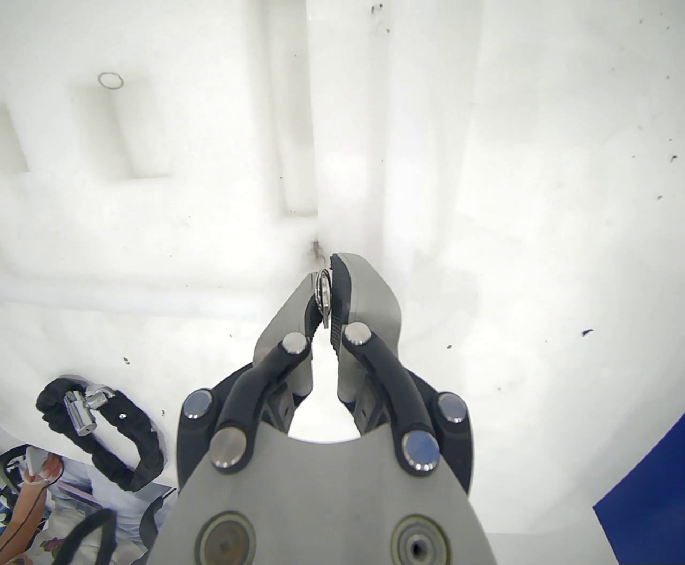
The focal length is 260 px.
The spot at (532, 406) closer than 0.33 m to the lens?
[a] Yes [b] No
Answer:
[a]
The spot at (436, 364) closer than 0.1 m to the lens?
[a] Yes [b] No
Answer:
[b]
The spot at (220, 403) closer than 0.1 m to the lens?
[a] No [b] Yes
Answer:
[b]
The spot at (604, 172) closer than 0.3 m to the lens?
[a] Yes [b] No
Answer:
[a]
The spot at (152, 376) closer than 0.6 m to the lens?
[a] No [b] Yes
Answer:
[b]
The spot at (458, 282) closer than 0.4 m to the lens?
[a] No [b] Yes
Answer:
[b]
